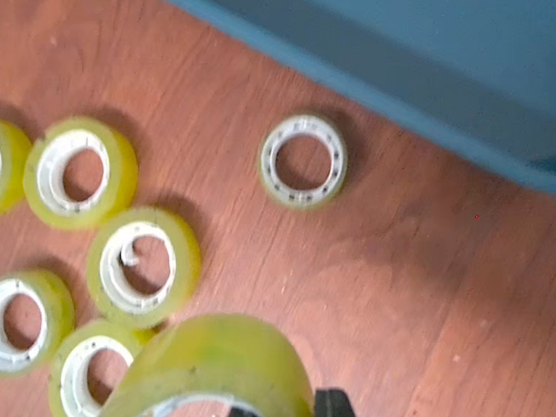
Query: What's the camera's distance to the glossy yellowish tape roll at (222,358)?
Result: 86 mm
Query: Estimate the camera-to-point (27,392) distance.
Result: 243 mm
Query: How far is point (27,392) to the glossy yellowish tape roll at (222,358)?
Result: 197 mm
